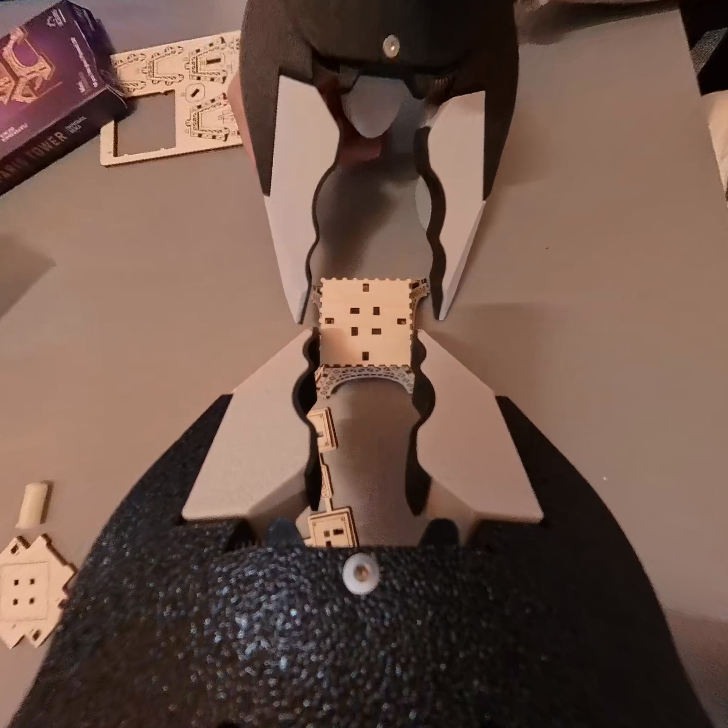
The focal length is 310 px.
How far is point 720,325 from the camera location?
0.561 ft

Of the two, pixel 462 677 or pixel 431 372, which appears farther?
pixel 431 372

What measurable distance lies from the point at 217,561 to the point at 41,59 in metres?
0.357

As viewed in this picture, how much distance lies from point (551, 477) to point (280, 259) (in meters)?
0.138

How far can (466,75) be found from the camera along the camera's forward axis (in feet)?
0.391

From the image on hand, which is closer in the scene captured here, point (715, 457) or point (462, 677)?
point (462, 677)

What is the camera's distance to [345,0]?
10.1 cm

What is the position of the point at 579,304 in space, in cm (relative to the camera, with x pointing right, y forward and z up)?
(12.7, 18.0, 3.5)

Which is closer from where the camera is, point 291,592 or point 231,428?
point 291,592

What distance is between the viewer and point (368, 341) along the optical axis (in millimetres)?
151

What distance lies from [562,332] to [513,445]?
133 mm

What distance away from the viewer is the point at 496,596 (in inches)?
1.87

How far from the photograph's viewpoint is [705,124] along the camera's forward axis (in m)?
0.185

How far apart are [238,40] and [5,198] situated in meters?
0.207

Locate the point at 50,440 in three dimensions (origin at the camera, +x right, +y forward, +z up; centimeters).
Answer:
(-20.5, 19.9, -5.0)

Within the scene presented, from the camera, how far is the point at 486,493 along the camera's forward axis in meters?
0.067

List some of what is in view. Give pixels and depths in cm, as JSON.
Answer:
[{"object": "square slotted plate", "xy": [366, 321], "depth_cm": 15.3}]

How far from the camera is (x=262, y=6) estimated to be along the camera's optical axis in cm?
10.2
